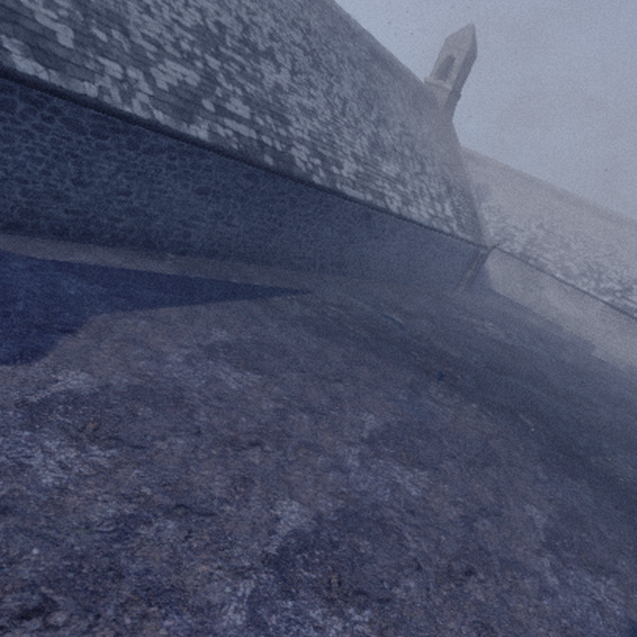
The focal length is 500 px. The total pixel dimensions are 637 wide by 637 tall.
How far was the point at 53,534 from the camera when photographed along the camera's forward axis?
4.76 meters

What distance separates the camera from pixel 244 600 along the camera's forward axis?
475 centimetres

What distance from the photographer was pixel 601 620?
618 cm

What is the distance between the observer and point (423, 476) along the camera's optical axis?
26.0 ft

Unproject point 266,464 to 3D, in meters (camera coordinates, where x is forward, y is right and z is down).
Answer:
(6.79, -0.65, 1.96)

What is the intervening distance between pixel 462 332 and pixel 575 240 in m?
22.5

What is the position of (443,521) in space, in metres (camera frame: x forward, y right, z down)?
(6.98, 1.84, 2.97)

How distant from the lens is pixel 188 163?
487 inches

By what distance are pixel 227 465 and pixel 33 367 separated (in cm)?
278

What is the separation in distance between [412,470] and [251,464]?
2.81m

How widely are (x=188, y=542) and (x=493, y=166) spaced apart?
43388mm

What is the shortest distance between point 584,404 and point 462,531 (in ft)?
38.7

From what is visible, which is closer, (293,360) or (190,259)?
(293,360)

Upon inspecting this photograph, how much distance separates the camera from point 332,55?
19.3 m

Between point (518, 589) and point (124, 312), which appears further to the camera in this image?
point (124, 312)

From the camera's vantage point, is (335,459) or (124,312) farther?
(124,312)

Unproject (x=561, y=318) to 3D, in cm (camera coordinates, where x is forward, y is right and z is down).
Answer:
(3322, 1715, 0)

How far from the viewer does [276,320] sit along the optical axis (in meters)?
12.0

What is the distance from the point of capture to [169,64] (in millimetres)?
12167

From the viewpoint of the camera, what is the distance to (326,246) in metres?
17.6

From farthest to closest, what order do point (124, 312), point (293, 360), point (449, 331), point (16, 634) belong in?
point (449, 331) > point (293, 360) > point (124, 312) > point (16, 634)

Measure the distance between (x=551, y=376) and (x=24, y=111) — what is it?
17325mm

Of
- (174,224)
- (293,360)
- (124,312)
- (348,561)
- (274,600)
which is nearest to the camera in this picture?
(274,600)
